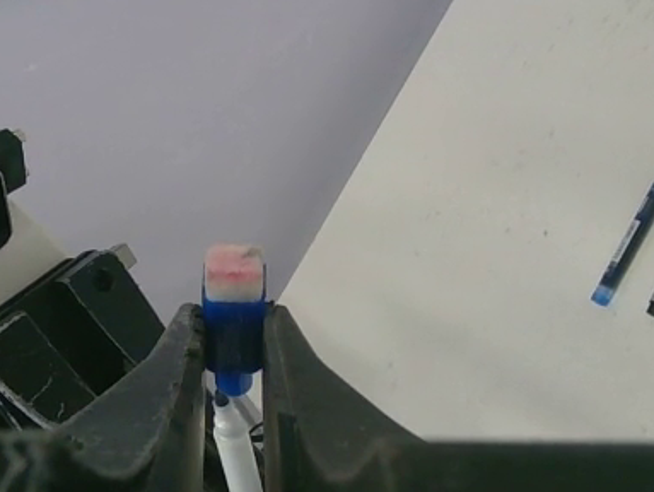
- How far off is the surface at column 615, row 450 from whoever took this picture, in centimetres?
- ~4 centimetres
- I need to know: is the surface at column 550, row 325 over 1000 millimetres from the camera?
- No
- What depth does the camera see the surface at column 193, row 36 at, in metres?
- ~0.72 metres
